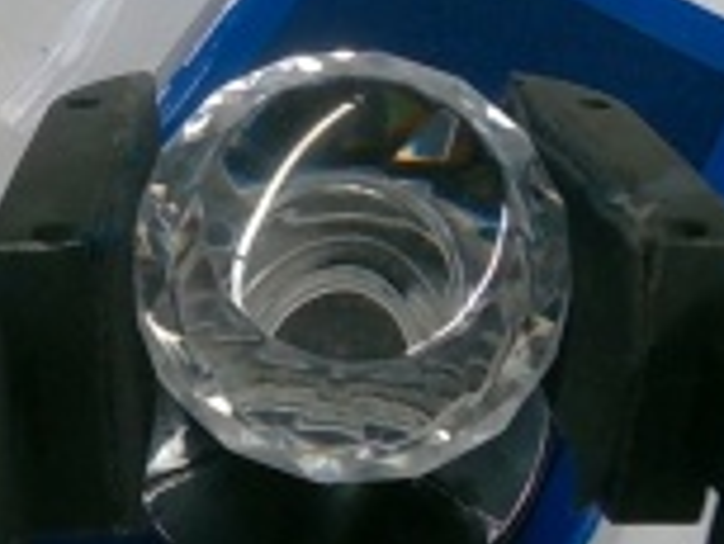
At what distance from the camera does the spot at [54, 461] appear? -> 8 cm
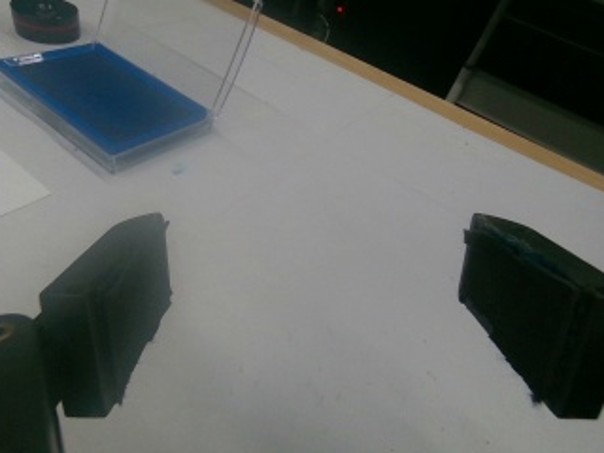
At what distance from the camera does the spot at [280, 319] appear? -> 20 cm
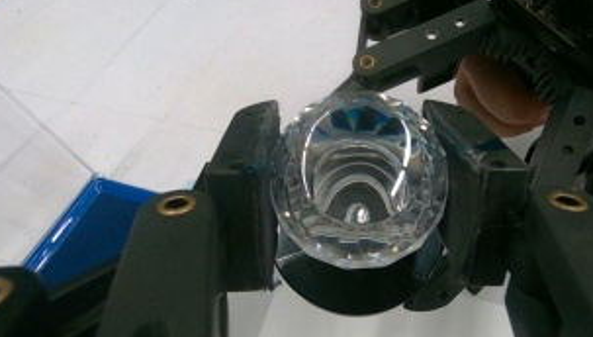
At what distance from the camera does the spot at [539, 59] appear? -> 14 cm
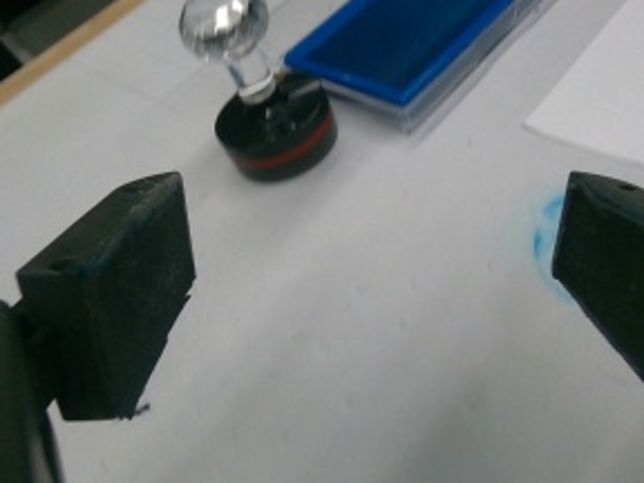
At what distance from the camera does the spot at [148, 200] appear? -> 9 cm
